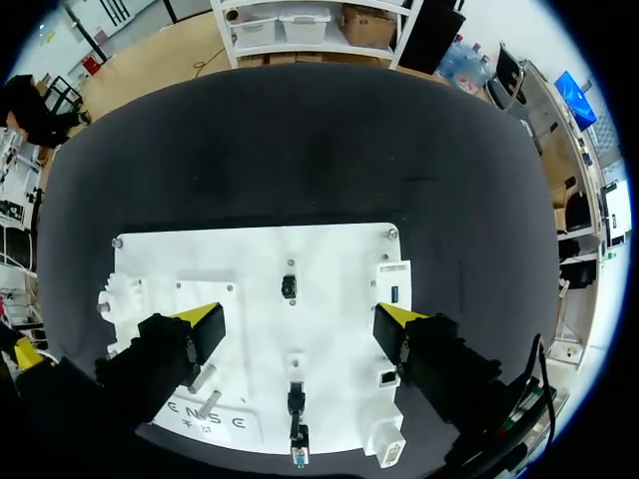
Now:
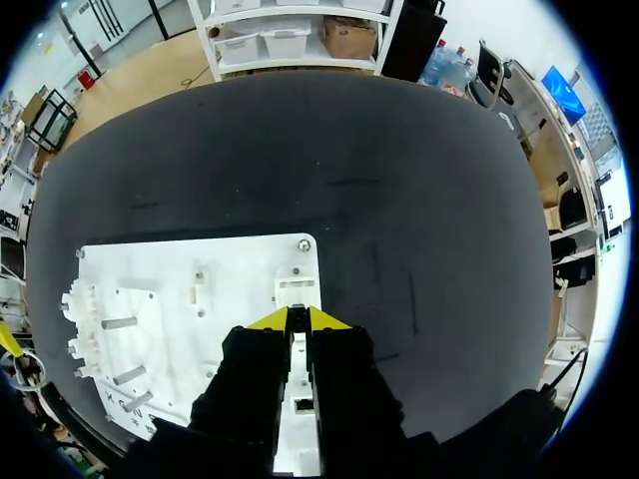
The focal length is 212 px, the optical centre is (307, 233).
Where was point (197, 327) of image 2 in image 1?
[283, 317]
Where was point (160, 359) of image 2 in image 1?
[235, 355]
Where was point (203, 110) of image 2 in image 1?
[265, 92]
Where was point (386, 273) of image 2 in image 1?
[446, 259]
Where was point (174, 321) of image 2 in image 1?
[256, 313]
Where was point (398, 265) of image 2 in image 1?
[454, 253]
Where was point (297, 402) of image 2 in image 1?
[382, 376]
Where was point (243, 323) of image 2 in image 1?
[336, 307]
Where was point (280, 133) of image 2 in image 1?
[354, 126]
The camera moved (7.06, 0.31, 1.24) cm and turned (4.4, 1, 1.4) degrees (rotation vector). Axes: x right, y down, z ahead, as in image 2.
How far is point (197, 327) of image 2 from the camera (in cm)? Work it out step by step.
Match in image 1: (283, 317)
Lens distortion: too large to triangulate
Estimated depth ≈ 14.2 cm
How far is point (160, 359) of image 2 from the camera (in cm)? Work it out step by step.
Match in image 1: (235, 355)
Lens distortion: too large to triangulate
Estimated depth ≈ 12.8 cm
